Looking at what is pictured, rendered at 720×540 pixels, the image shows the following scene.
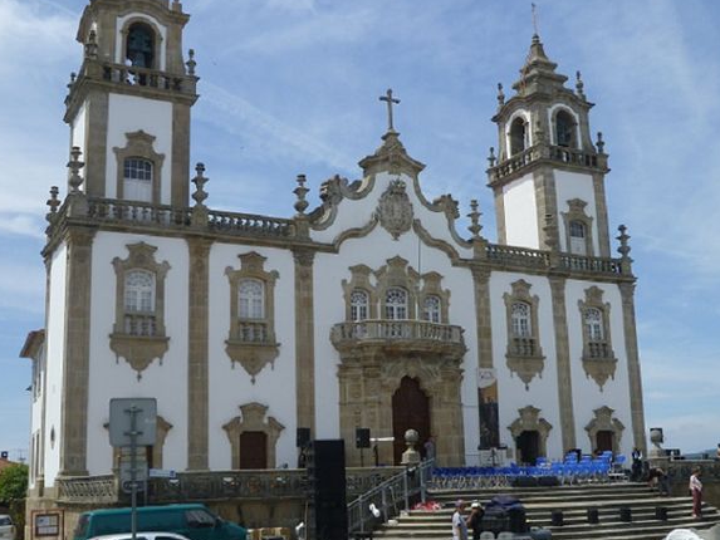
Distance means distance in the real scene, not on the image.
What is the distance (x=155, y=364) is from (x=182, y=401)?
5.05ft

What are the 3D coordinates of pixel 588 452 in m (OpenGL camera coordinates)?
(9.62, -7.69, -38.70)

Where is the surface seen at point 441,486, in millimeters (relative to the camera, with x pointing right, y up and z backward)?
(2589, -6873, -29092)

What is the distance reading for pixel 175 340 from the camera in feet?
102

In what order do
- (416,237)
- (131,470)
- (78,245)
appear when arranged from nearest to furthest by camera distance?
(131,470) < (78,245) < (416,237)

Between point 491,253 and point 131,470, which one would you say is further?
point 491,253

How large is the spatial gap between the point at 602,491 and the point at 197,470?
43.2 feet

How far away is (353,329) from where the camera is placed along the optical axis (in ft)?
112

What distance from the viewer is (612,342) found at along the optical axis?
40750 mm

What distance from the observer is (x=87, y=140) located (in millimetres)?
32422

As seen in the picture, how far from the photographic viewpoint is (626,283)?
41942 mm

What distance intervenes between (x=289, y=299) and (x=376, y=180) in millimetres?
6582

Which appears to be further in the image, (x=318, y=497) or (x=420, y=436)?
(x=420, y=436)

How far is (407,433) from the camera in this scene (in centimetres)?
3093

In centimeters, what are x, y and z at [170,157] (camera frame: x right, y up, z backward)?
(-689, 408, -3362)

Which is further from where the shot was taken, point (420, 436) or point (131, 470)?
point (420, 436)

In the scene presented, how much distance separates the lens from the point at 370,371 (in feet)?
111

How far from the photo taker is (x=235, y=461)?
102ft

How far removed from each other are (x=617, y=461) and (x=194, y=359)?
16106mm

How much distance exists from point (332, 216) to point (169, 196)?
6326 millimetres

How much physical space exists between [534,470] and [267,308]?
36.8 feet

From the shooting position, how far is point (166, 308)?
31.4 metres

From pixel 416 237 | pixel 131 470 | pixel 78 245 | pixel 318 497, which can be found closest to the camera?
pixel 131 470
